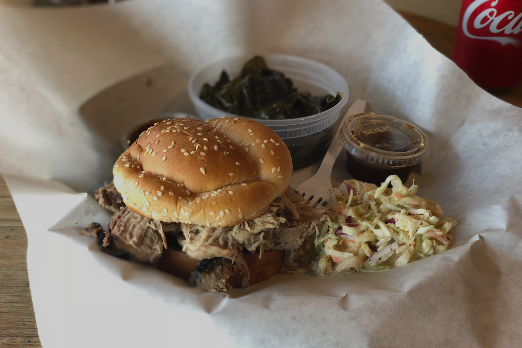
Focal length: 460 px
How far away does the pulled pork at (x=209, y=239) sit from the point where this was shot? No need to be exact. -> Estimated at 24 centimeters.
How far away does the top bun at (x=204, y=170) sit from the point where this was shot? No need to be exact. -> Estimated at 25 centimeters.
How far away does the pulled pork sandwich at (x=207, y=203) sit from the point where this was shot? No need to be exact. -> Estimated at 24 centimeters.
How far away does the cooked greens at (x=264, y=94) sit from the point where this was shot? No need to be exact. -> Estimated at 38 centimeters.
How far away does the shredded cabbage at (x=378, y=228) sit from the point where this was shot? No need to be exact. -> Estimated at 27 centimeters.
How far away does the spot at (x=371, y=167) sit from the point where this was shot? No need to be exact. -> Estimated at 31 centimeters.
